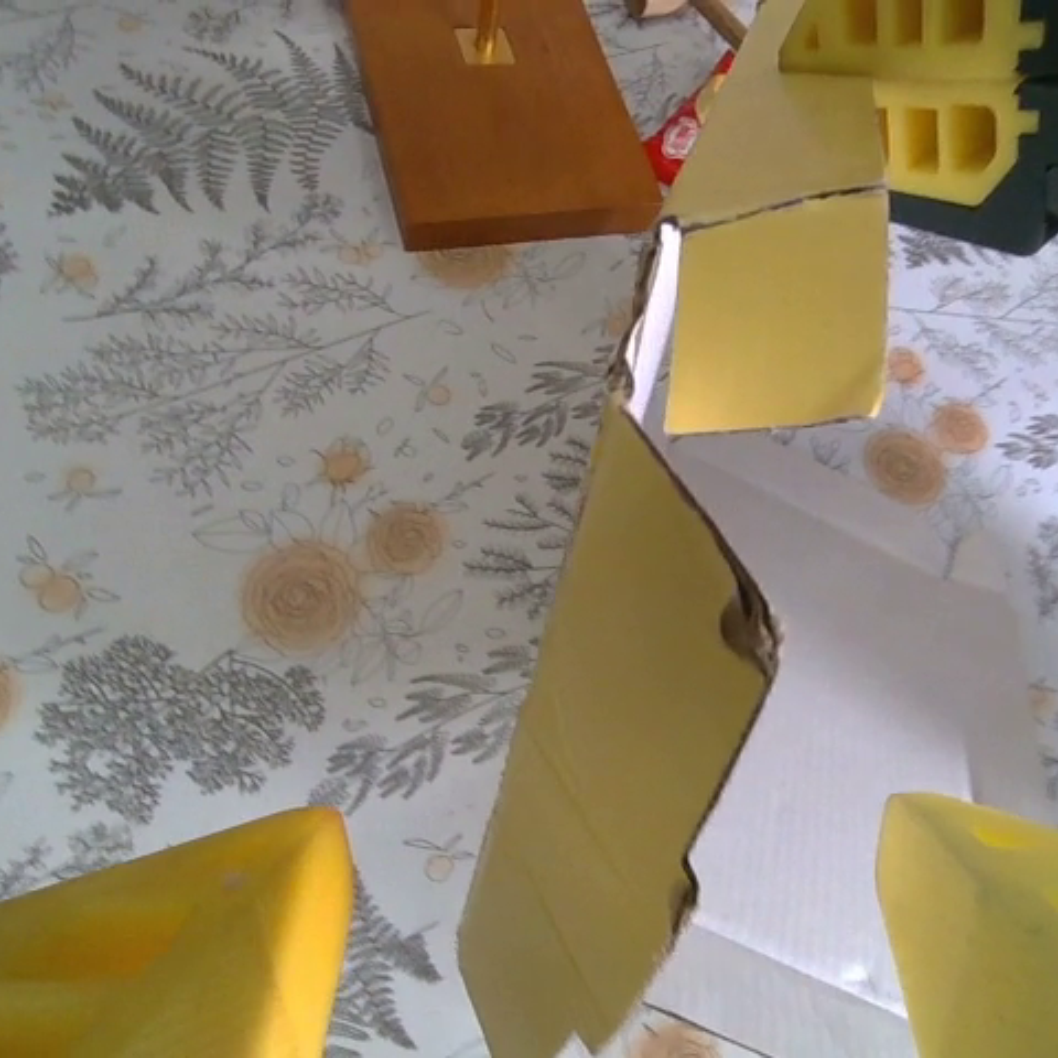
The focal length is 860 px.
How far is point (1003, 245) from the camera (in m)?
0.14
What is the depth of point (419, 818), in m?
0.28
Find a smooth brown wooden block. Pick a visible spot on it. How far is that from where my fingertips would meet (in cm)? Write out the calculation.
Where the fingertips would meet: pixel (614, 844), depth ~ 9.4 cm
Smooth brown wooden block: pixel (492, 122), depth ~ 39.1 cm
Forward = object depth - fingertip depth = 39.1 - 9.4 = 29.7 cm
Right of the fingertips ~ -5.0 cm
Down from the fingertips ~ -22.1 cm
Distance = sqrt(forward**2 + right**2 + down**2) = sqrt(29.7**2 + (-5.0)**2 + (-22.1)**2) = 37.4 cm
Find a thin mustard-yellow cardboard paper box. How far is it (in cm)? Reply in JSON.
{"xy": [624, 750], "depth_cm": 9.1}
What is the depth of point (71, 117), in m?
0.36
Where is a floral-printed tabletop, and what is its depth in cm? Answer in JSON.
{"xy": [150, 441], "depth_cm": 31.4}
